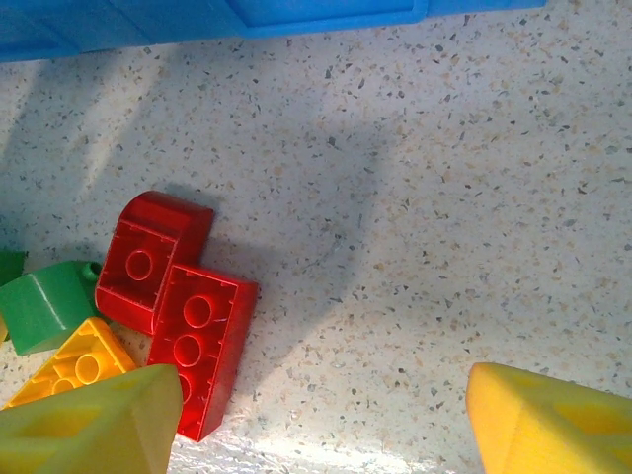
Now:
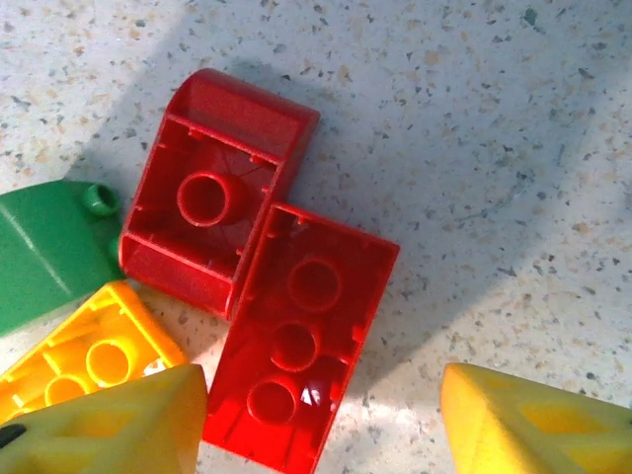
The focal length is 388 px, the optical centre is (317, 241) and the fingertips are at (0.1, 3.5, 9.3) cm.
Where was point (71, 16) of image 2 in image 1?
[85, 167]
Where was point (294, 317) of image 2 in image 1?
[188, 332]
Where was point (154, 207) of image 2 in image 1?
[114, 271]
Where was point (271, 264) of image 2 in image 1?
[174, 300]
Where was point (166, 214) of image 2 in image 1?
[121, 275]
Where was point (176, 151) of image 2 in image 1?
[125, 239]
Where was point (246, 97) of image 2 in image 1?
[161, 205]
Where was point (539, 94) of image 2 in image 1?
[342, 185]
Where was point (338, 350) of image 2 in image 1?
[212, 351]
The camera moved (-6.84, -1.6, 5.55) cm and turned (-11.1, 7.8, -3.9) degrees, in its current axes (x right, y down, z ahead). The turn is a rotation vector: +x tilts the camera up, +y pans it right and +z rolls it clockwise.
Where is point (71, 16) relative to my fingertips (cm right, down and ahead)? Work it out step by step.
Match in image 1: (85, 167)
Lens distortion: small
Corrected for the turn = (85, 167) rotated by (11.1, -7.8, 3.9) degrees = (-4, 52)
Disparity in x = -4 - 71 = -75 px
Pixels from centre = -4 - 317 = -321 px
Depth = (focal length * move right - pixels from centre * move ahead) / disparity = (388 * (-6.84) - (-321) * 5.55) / (-75) = (-2653.92 - (-1781.55)) / (-75) = -872.37 / (-75) = 11.6 cm
Right of the camera ~ -7.5 cm
Down from the camera ~ -6.8 cm
From the fingertips = (right, down, depth) - fingertips = (-7.5, -6.8, 11.6) - (0.1, 3.5, 9.3) = (-7.6, -10.3, 2.3) cm
Between the fingers? no
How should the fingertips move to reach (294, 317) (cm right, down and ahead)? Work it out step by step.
Match in image 1: (188, 332)
Lens distortion: small
Corrected for the turn = (188, 332) rotated by (11.1, -7.8, 3.9) degrees = (127, 247)
Disparity in x = 127 - 294 = -167 px
Pixels from centre = 127 - 317 = -190 px
Depth = (focal length * move right - pixels from centre * move ahead) / disparity = (388 * (-6.84) - (-190) * 5.55) / (-167) = (-2653.92 - (-1054.5)) / (-167) = -1599.42 / (-167) = 9.6 cm
Right of the camera = (x - centre x) * depth / focal length = (294 - 317) * 9.6 / 388 = -0.6 cm
Down from the camera = (y - centre y) * depth / focal length = (317 - 241) * 9.6 / 388 = 1.9 cm
From the fingertips = (right, down, depth) - fingertips = (-0.6, 1.9, 9.6) - (0.1, 3.5, 9.3) = (-0.7, -1.6, 0.3) cm
Between the fingers? maybe
